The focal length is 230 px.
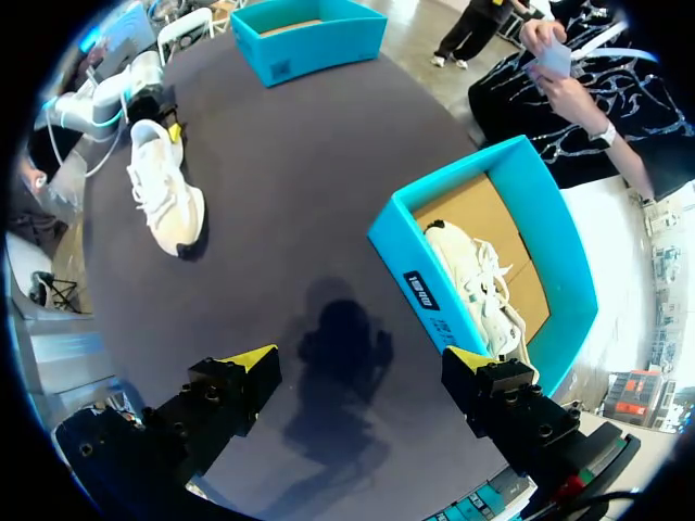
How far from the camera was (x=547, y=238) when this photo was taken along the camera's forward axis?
12.97 inches

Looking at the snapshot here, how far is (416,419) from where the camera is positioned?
0.325 meters

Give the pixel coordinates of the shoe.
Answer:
(164,185)

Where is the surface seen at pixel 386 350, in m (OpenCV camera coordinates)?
(0.035, 0.127, 0.333)

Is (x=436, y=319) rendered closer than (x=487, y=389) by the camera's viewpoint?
No

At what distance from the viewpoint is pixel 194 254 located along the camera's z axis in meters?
0.303

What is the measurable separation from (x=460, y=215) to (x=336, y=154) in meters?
0.243

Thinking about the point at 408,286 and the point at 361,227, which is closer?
the point at 408,286

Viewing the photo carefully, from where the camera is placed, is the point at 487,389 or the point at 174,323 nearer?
the point at 487,389

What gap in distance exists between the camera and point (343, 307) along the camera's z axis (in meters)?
0.331

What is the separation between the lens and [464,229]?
371 millimetres

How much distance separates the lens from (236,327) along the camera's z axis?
0.302m

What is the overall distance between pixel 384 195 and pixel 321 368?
28.9cm

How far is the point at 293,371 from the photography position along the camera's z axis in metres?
0.308

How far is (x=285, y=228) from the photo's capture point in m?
0.331

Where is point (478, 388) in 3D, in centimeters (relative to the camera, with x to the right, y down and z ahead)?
(4.7, 4.9, 7.5)

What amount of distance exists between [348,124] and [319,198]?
167 millimetres

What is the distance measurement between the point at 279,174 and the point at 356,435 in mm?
457
